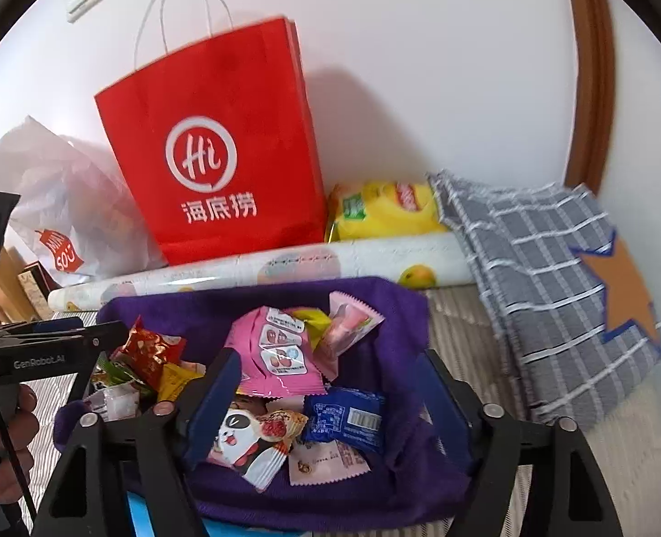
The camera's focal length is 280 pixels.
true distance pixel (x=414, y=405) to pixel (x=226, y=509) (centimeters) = 14.3
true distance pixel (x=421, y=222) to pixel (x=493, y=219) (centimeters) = 8.7
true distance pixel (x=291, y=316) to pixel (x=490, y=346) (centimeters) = 18.5
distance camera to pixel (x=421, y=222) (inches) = 12.6
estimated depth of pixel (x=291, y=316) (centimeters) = 19.9
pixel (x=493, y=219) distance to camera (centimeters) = 26.1
